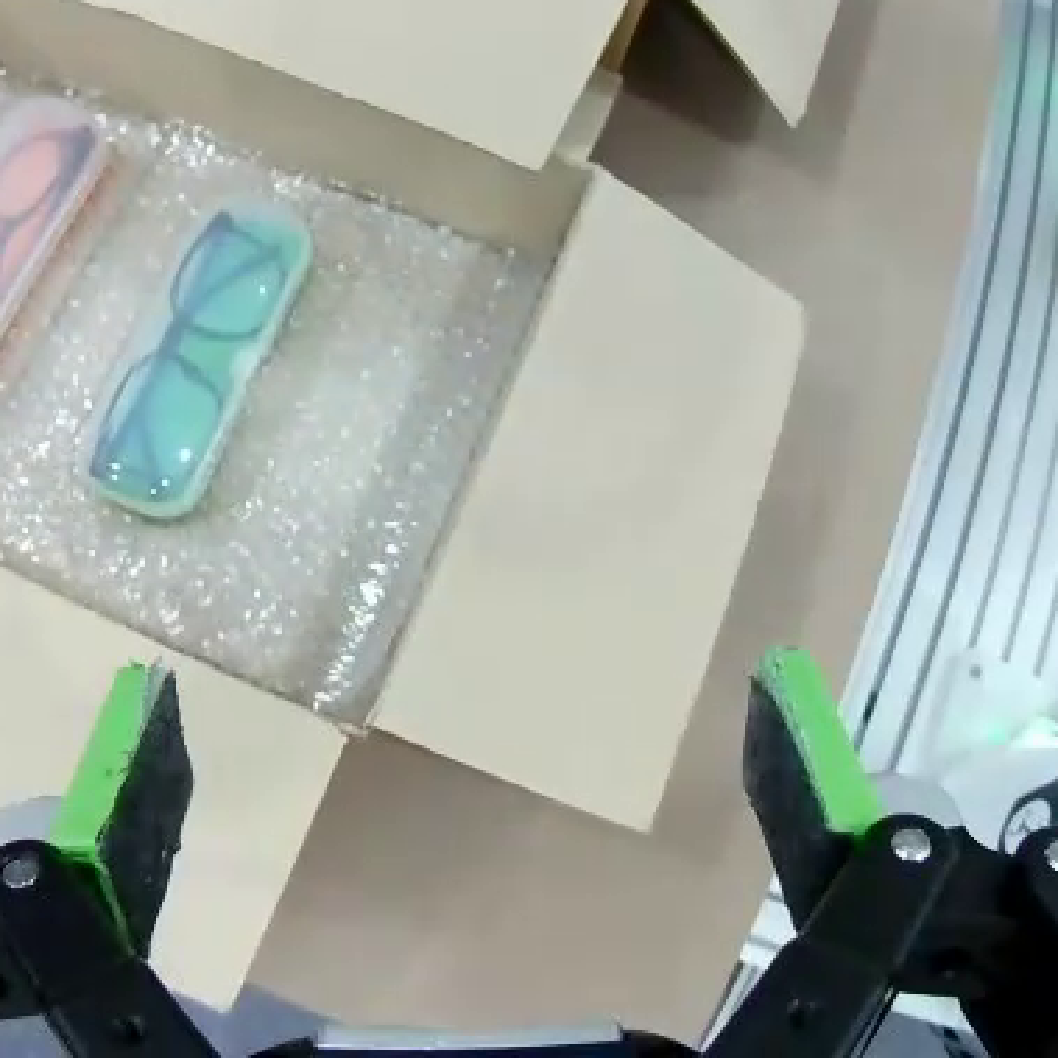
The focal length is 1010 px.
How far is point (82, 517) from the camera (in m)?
0.455
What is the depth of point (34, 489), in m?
0.457
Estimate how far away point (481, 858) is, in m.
0.418
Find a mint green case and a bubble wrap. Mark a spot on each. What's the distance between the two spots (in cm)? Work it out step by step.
Mint green case: pixel (168, 414), depth ≈ 44.6 cm
Bubble wrap: pixel (288, 584), depth ≈ 45.2 cm
Difference across the image ≈ 9.4 cm
Depth difference = 45.2 − 44.6 = 0.6 cm
Straight-line distance = √(difference across the image² + depth difference²) = √(9.4² + 0.6²) = 9.4 cm
